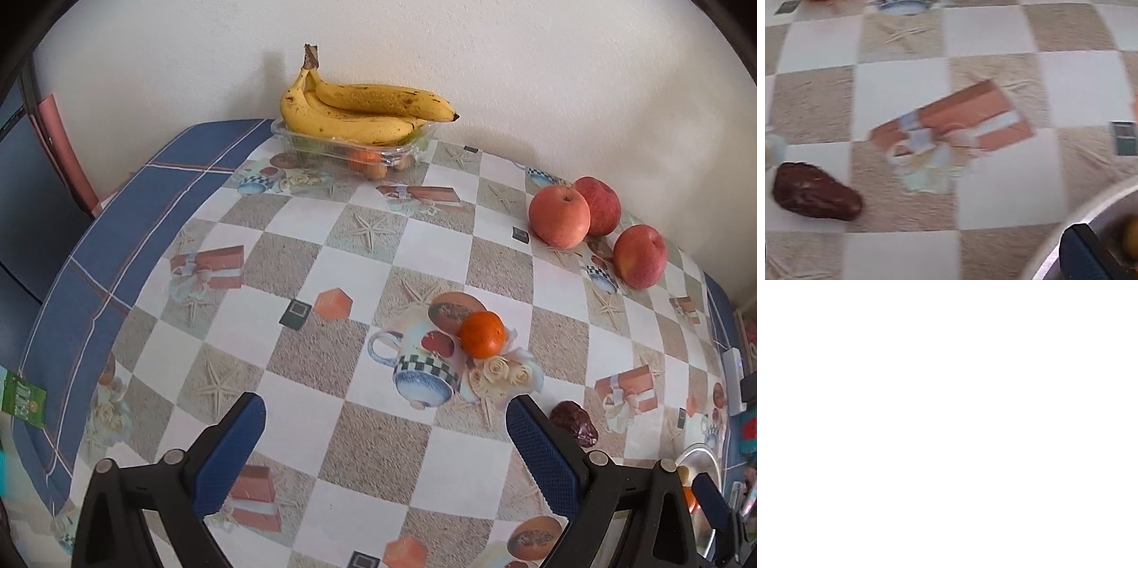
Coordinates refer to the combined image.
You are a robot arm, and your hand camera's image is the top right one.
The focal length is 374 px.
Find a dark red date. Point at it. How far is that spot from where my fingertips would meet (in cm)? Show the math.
Where the fingertips would meet: pixel (912, 225), depth ≈ 12.9 cm
Dark red date: pixel (815, 192), depth ≈ 20.3 cm
Ahead = object depth − fingertip depth = 20.3 − 12.9 = 7.4 cm
Right of the fingertips ≈ -5.4 cm
Down from the fingertips ≈ 0.3 cm
Total distance = √(ahead² + right² + down²) = √(7.4² + (-5.4)² + 0.3²) = 9.2 cm
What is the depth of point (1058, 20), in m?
0.28
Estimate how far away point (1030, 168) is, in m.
0.22
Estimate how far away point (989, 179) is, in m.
0.22
